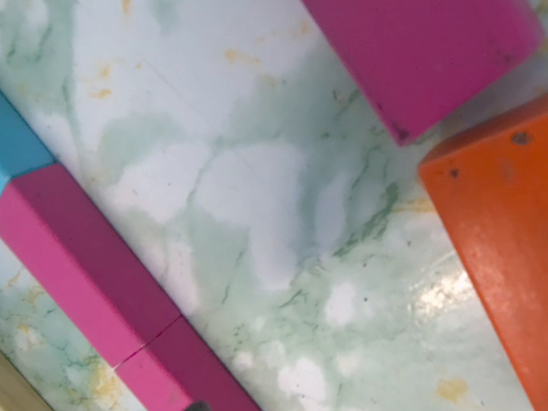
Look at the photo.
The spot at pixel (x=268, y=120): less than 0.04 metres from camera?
Nope
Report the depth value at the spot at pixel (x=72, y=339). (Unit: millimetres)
218 millimetres
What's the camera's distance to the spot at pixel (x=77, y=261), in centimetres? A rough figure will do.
15 centimetres
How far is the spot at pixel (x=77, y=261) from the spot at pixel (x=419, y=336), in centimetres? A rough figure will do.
10 centimetres
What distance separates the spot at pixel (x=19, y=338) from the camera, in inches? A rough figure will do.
10 inches
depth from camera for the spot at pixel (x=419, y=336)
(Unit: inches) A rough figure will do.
4 inches
